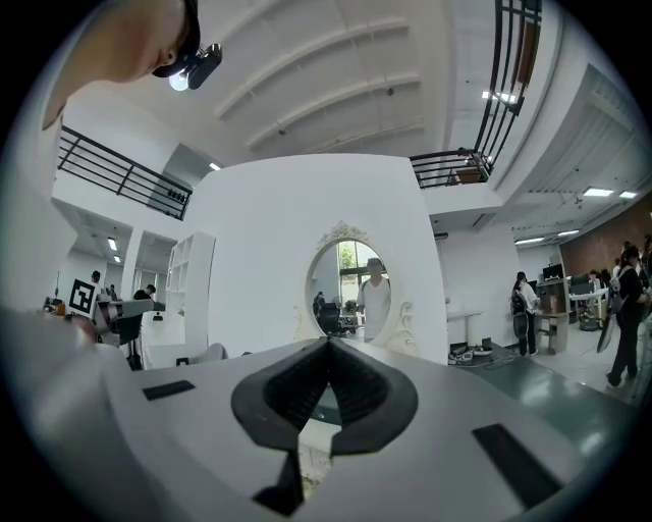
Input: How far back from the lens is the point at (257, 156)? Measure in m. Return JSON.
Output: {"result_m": 4.541}
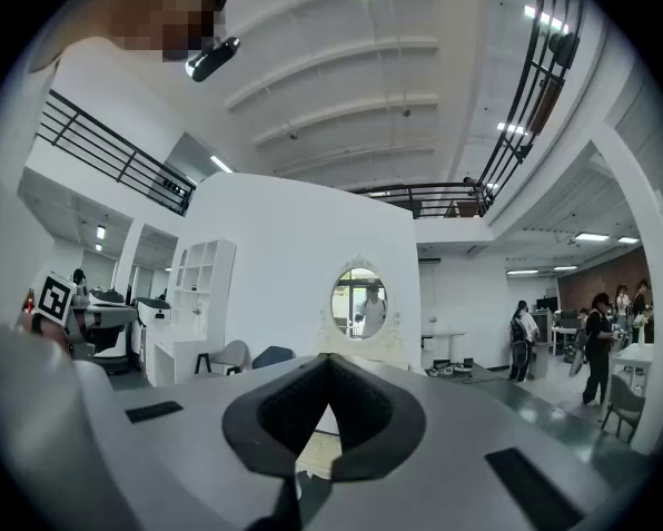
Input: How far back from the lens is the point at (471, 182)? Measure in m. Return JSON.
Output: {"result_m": 2.811}
